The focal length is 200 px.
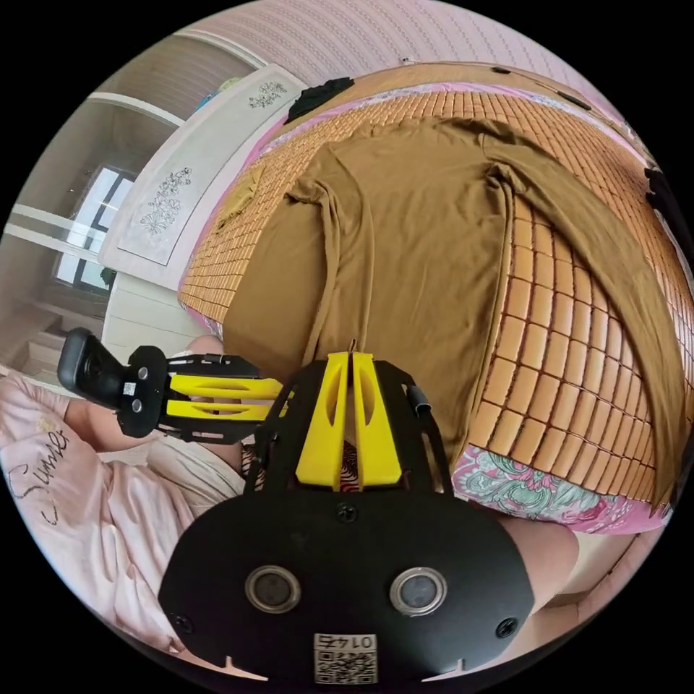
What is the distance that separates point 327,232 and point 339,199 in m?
0.08

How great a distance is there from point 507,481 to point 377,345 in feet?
0.65

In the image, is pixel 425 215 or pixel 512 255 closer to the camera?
pixel 512 255

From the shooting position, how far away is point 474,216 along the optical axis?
0.572ft

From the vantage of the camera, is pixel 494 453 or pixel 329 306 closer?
pixel 494 453

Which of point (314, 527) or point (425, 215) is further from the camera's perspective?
point (425, 215)

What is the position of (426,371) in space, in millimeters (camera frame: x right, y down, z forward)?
(75, 16, 185)

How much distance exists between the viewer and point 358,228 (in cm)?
25.5

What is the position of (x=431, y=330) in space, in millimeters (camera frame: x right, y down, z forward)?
(82, -24, 189)

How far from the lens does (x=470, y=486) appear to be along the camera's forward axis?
16.0 cm

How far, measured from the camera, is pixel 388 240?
8.98 inches

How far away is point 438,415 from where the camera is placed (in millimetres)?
172

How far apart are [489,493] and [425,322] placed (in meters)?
0.19

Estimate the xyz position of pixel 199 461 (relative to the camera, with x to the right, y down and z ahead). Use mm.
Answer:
(-250, 179, 259)

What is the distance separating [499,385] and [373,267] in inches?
7.46

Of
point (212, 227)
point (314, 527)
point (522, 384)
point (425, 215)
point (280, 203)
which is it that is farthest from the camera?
point (212, 227)

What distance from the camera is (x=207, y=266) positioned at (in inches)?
23.01

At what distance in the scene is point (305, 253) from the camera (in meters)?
0.30

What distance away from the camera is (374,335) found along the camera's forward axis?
22.2 cm

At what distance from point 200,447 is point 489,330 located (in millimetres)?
446

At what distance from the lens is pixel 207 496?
21.9 cm

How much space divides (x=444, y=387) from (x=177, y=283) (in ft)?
4.37

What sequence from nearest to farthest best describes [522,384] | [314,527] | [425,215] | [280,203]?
[314,527] < [522,384] < [425,215] < [280,203]
